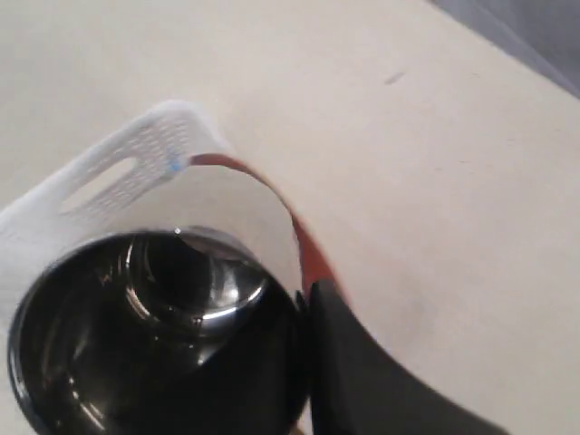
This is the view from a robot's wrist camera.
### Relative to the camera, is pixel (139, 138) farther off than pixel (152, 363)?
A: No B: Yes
B

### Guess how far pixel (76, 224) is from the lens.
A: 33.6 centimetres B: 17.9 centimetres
A

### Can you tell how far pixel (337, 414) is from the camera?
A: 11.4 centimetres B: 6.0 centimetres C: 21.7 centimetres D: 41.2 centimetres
B

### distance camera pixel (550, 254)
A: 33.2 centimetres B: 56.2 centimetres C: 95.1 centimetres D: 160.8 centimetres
A

